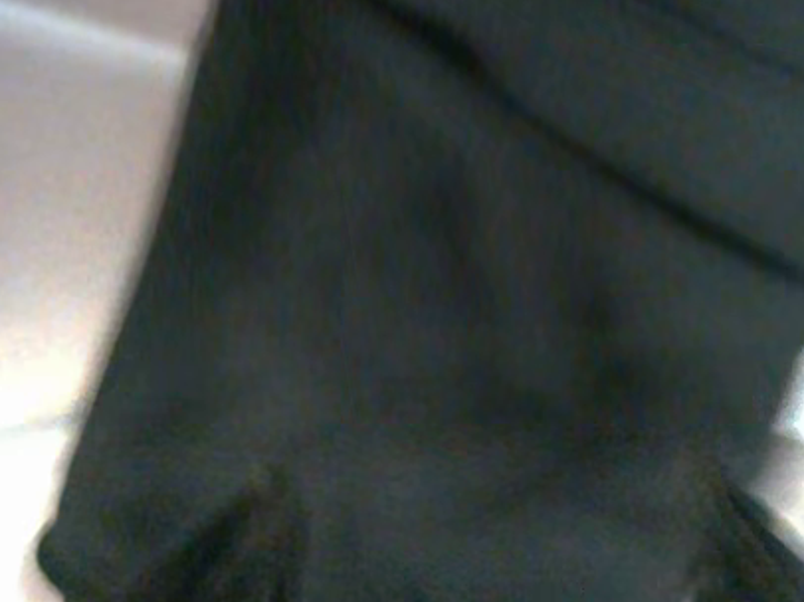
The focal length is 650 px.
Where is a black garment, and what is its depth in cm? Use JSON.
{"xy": [567, 135], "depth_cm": 15.4}
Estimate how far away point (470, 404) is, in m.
0.176
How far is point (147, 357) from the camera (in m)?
0.192
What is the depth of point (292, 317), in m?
0.184
